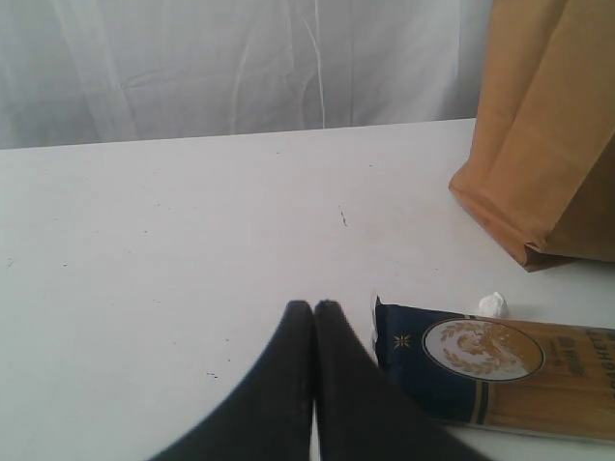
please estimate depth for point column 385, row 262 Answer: 44.3cm
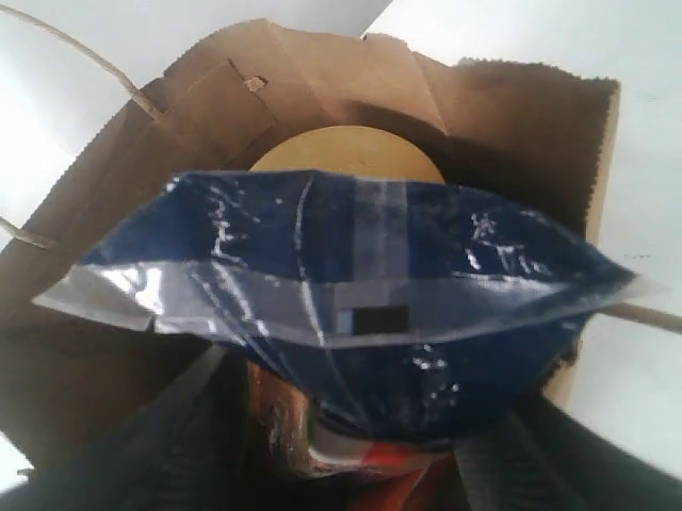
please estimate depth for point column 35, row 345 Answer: 20.3cm
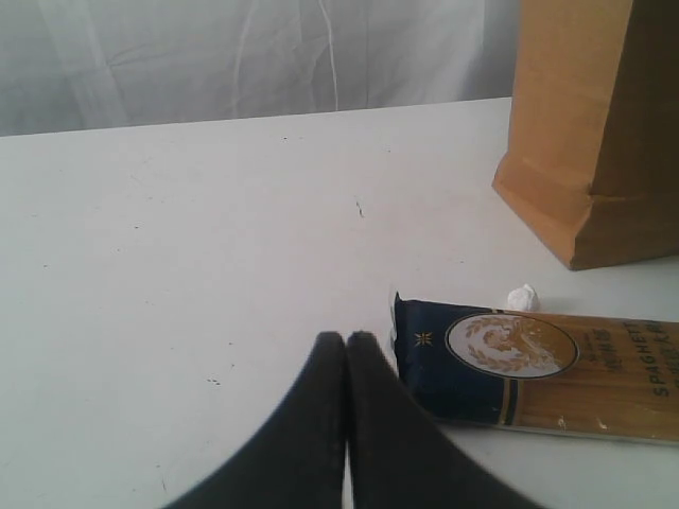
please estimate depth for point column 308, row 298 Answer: 39.4cm
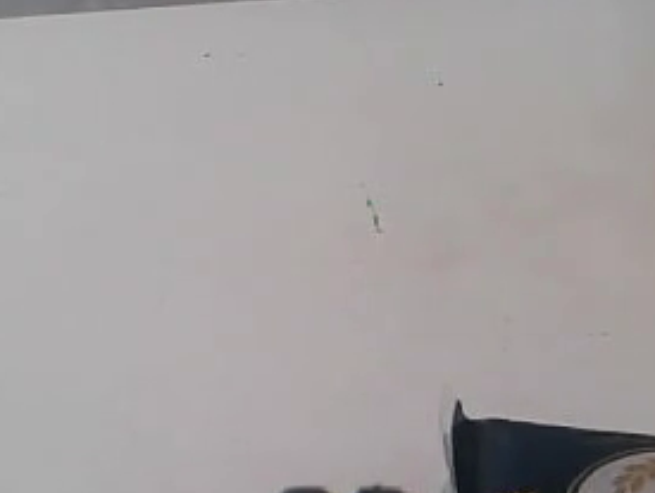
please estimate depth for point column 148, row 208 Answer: 51.4cm
